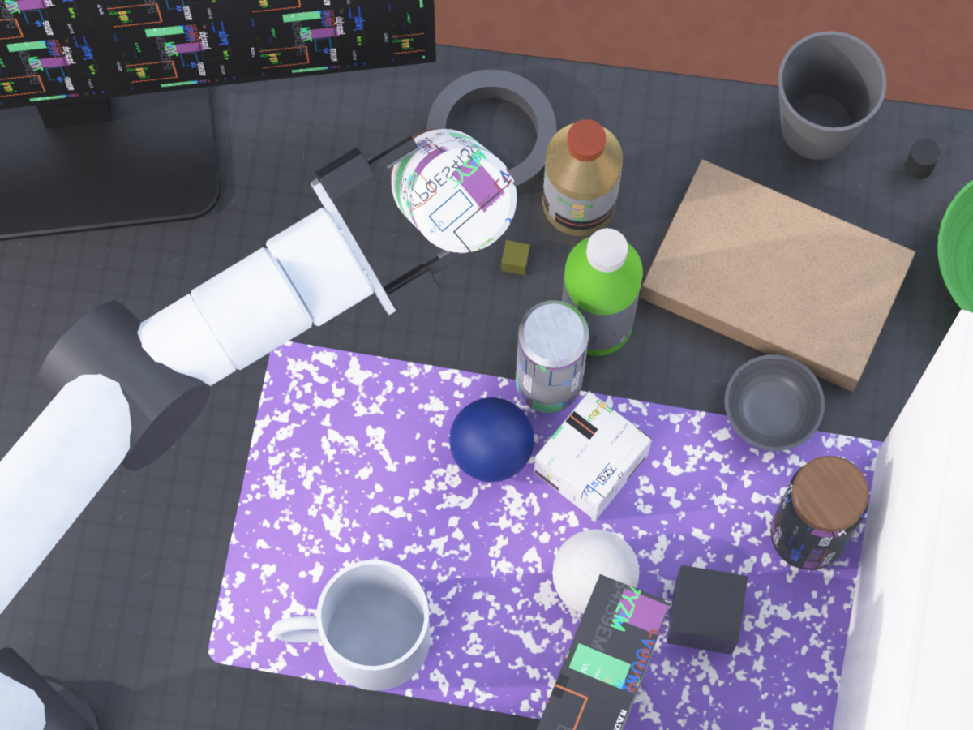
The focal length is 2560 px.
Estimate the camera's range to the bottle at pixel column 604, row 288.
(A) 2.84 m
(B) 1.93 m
(B)
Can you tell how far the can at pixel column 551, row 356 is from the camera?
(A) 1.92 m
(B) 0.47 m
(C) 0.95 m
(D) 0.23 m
(A)
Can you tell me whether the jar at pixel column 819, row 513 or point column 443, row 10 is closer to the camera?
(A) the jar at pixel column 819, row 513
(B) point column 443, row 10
(A)
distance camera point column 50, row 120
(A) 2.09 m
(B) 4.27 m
(A)
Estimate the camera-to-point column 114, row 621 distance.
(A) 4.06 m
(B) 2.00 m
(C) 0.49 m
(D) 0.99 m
(B)
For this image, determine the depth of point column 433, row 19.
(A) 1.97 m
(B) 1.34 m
(A)
